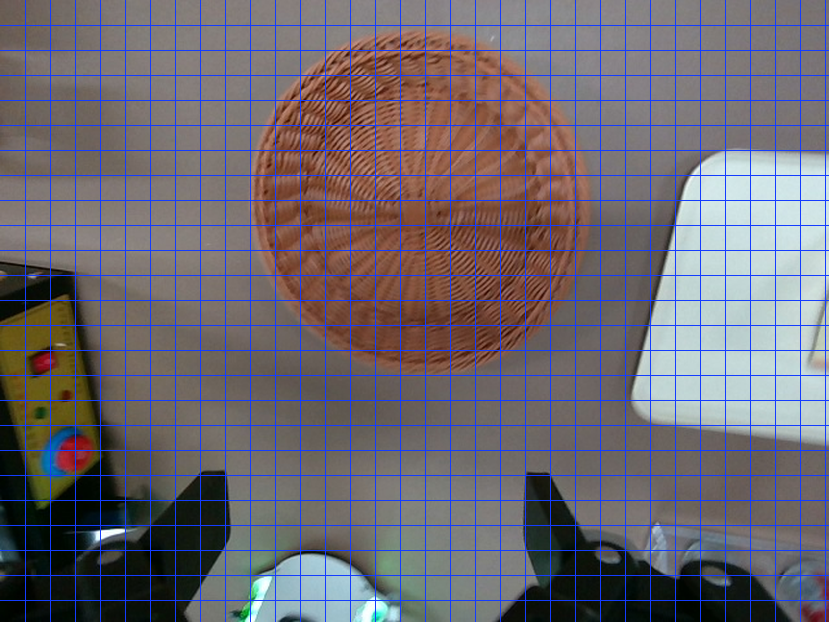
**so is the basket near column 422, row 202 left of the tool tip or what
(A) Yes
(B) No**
B

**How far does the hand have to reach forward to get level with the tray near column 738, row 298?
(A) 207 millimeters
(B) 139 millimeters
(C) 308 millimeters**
C

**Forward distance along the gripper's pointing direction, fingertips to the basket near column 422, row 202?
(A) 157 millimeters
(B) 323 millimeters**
B

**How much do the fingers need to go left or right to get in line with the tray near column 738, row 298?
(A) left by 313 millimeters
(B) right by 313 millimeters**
B

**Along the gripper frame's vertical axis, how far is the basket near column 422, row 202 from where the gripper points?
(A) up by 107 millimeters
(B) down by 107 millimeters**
A

